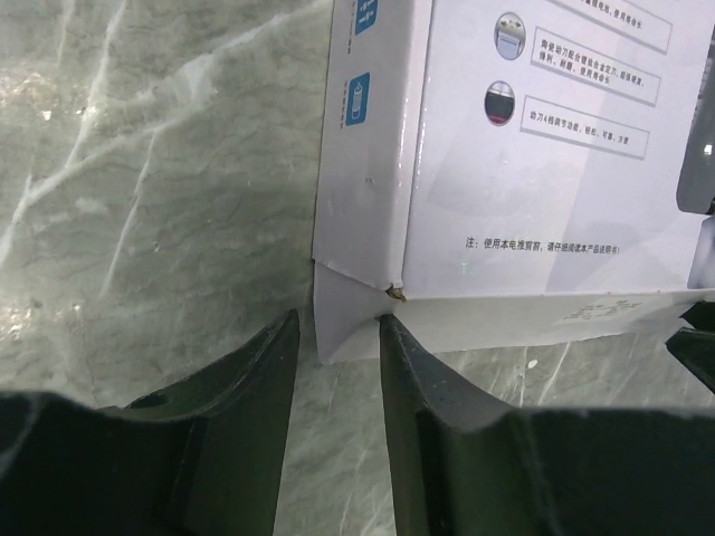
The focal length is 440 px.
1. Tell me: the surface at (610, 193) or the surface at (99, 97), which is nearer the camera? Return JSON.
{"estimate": "surface at (99, 97)"}
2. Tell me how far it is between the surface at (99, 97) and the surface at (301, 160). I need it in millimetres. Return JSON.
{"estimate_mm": 70}
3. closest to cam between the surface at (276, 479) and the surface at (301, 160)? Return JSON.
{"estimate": "surface at (276, 479)"}
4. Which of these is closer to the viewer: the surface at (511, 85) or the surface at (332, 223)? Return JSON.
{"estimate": "surface at (511, 85)"}
